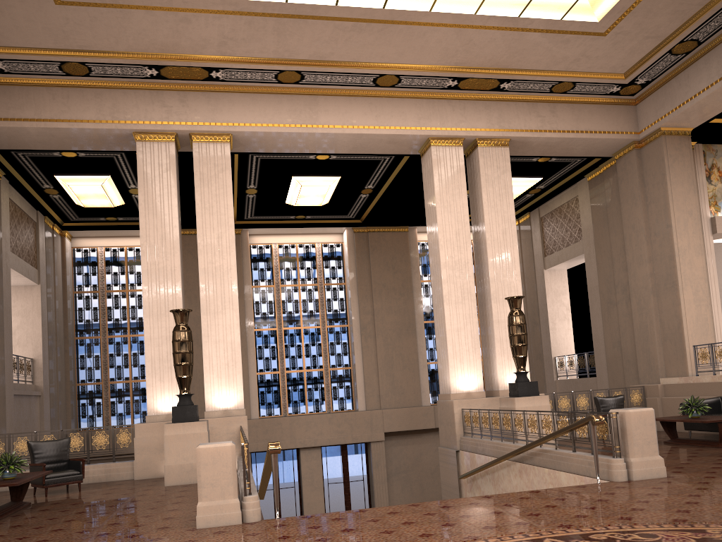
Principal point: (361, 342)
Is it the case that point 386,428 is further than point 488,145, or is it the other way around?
point 386,428

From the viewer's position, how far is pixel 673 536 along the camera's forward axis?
15.3 feet

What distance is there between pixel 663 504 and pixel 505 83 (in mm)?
9560

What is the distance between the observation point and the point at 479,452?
36.4 feet

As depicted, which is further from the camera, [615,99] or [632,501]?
[615,99]

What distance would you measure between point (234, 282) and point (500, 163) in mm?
6111

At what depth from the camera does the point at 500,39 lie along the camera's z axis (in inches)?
436

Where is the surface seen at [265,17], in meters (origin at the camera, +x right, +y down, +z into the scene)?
(-1.53, -5.20, 9.97)

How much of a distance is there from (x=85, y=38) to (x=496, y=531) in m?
9.99

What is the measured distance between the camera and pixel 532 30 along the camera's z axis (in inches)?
428

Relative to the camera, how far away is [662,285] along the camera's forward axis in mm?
13358

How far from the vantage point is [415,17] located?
10.2 meters

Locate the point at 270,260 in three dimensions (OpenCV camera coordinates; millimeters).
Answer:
(-2817, -2557, 19317)

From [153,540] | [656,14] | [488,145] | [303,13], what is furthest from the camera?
[488,145]

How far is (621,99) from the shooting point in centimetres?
1358

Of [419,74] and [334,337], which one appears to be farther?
[334,337]

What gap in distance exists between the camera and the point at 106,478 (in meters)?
10.8

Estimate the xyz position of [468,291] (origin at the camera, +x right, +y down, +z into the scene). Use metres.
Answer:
(2.19, -1.03, 12.66)

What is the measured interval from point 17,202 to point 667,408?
589 inches

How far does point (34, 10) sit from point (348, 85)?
547 cm

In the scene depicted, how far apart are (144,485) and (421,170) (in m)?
9.29

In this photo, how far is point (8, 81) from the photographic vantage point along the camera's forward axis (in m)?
11.1

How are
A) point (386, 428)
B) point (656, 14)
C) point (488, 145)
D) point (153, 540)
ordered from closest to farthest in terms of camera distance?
point (153, 540), point (656, 14), point (488, 145), point (386, 428)
